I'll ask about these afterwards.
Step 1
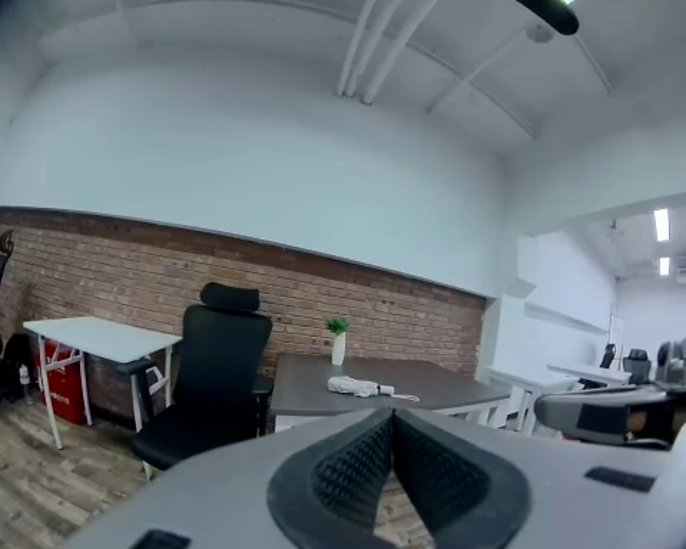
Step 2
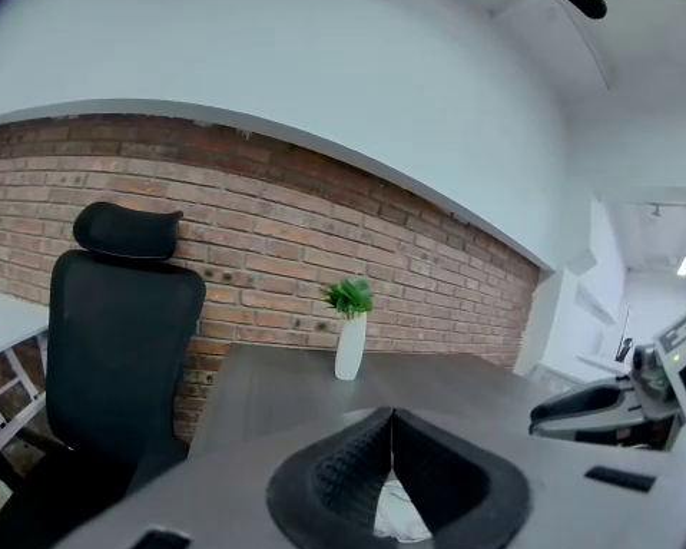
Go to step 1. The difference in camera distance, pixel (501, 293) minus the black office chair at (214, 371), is 0.7 m.
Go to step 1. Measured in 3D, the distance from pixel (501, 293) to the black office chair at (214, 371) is 2.4 m.
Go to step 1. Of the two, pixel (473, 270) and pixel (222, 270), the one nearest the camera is pixel (222, 270).
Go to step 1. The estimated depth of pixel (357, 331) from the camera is 1.5 m.
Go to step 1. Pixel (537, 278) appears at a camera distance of 1.7 m.
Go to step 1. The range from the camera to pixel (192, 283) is 1.3 m.
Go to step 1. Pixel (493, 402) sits 0.8 m from the camera.
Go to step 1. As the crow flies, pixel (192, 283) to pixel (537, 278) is 3.0 m.
